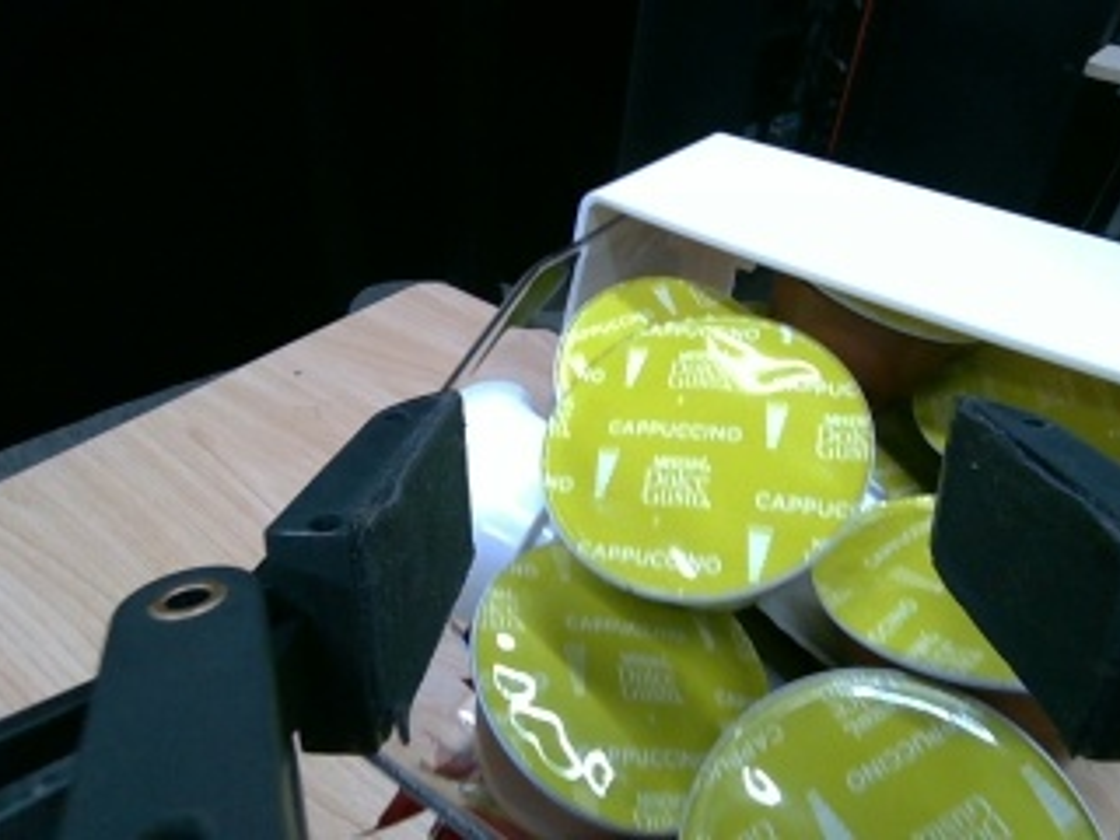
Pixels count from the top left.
**Edge to edge, how wide is the capsule marked CAPPUCCINO?**
0.053 m

**Which has the larger depth value, the capsule marked CAPPUCCINO or the box?**
The box

